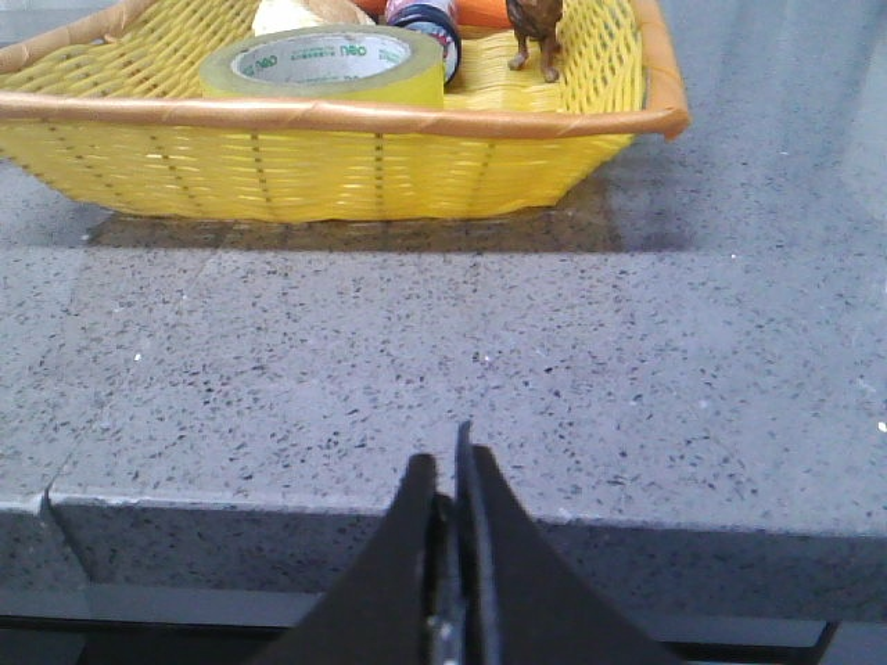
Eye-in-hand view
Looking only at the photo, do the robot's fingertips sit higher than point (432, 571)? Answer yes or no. Yes.
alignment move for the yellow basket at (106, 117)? Left by 12.8 centimeters, then up by 5.1 centimeters.
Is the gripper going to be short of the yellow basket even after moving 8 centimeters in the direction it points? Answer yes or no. Yes.
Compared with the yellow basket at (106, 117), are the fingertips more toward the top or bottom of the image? Bottom.
